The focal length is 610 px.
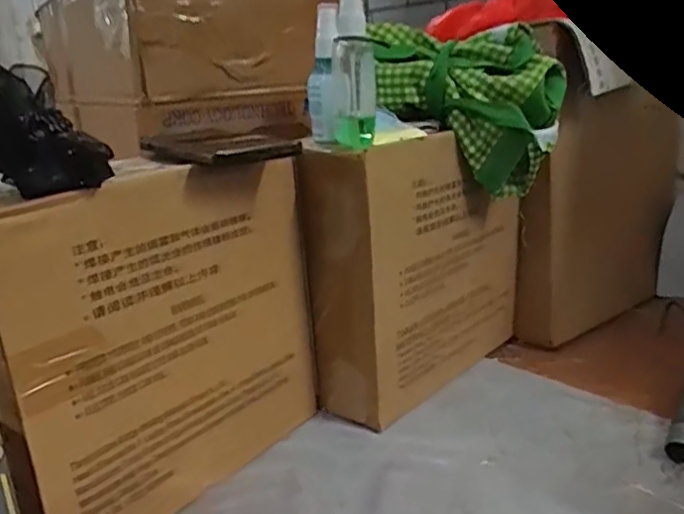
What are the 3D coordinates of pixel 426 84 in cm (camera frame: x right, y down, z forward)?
(8.6, -17.5, 62.6)

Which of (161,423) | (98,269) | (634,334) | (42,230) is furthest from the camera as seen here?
(634,334)

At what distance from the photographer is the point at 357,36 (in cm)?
53.0

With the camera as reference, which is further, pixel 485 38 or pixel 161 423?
pixel 485 38

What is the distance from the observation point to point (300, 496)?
1.661 ft

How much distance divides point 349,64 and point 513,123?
0.568 feet

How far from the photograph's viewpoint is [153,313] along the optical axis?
45.9cm

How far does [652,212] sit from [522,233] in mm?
245

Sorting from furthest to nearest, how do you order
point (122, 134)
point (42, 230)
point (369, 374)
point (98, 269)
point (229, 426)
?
point (122, 134) > point (369, 374) > point (229, 426) > point (98, 269) > point (42, 230)

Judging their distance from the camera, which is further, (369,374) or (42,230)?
(369,374)

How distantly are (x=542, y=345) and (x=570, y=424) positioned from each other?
198 mm

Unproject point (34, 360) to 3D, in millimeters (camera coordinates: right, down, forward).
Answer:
(-195, 66, 389)

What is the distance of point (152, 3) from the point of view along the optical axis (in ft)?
2.25

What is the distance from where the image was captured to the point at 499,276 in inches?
29.66

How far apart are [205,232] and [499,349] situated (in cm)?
44.0

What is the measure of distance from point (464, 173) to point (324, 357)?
23.6cm

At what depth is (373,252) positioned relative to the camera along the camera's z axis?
54.3 centimetres

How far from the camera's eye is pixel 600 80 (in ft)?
2.21

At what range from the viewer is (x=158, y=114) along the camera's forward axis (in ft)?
2.28

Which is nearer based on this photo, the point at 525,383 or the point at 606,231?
the point at 525,383

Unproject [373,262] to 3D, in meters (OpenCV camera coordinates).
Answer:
(0.028, 0.005, 0.547)

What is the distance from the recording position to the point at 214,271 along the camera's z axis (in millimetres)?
502

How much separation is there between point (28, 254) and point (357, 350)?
1.061 ft
